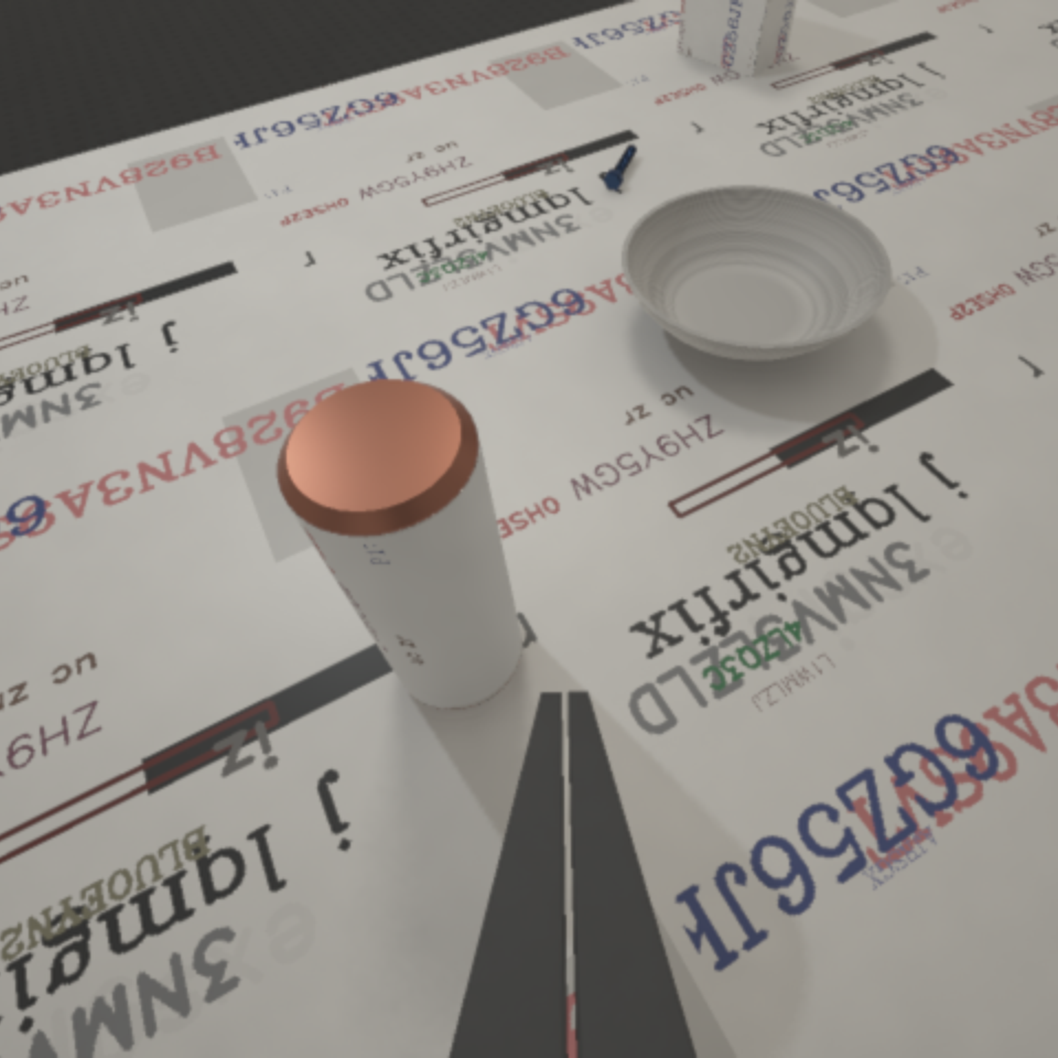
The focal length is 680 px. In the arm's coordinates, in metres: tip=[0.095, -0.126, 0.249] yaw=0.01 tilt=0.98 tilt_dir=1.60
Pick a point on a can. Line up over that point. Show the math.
Can: pixel (408, 534)
Going straight down, the gripper lands at: (582, 865)
Error right in the picture ~ -0.038 m
Error up in the picture ~ 0.059 m
Picture right, in the arm's axes = (cos(yaw), sin(yaw)) = (cos(0.01), sin(0.01)) = (1.000, 0.010)
Picture up, in the arm's axes = (-sin(yaw), cos(yaw)) = (-0.010, 1.000)
Move = error right * picture right + error up * picture up = -0.038 * (1.000, 0.010) + 0.059 * (-0.010, 1.000) = (-0.039, 0.059) m
New position = tip + move = (0.095, -0.126) + (-0.039, 0.059) = (0.056, -0.067) m
Length of the move = sqrt((-0.039)**2 + 0.059**2) = 0.071 m
Lined up to begin with (within 0.02 m)? 0.071 >= 0.02, so no
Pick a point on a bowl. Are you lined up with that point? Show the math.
Bowl: pixel (754, 270)
Going straight down, the gripper lands at: (582, 865)
Error right in the picture ~ 0.117 m
Error up in the picture ~ 0.326 m
Picture right, in the arm's axes = (cos(yaw), sin(yaw)) = (cos(0.01), sin(0.01)) = (1.000, 0.010)
Picture up, in the arm's axes = (-sin(yaw), cos(yaw)) = (-0.010, 1.000)
Move = error right * picture right + error up * picture up = 0.117 * (1.000, 0.010) + 0.326 * (-0.010, 1.000) = (0.114, 0.327) m
New position = tip + move = (0.095, -0.126) + (0.114, 0.327) = (0.209, 0.201) m
Length of the move = sqrt(0.114**2 + 0.327**2) = 0.346 m
Lined up (within 0.02 m)? 0.346 >= 0.02, so no
